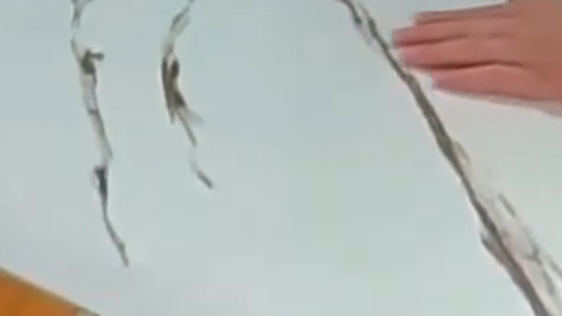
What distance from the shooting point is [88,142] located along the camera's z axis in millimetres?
596

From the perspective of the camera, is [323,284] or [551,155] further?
[551,155]

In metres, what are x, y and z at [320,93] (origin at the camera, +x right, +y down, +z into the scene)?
(0.025, -0.041, 0.634)

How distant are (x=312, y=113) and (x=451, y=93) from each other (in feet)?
0.305

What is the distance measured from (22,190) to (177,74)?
0.436ft

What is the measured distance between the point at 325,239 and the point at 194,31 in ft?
0.699

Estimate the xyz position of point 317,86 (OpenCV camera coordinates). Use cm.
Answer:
(2.3, -4.5, 63.8)

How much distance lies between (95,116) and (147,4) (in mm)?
130

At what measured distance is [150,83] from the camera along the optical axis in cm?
63.8

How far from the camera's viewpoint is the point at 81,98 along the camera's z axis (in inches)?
24.76

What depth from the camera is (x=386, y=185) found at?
1.863 feet

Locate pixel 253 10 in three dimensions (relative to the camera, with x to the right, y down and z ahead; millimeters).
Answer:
(-19, -103, 710)

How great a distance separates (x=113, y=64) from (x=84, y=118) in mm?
56

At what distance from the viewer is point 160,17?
698mm

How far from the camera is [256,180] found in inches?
22.55

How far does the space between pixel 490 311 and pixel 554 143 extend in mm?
156

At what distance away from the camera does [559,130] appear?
62.3 centimetres

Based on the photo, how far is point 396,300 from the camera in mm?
508

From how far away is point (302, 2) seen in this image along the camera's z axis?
721 millimetres
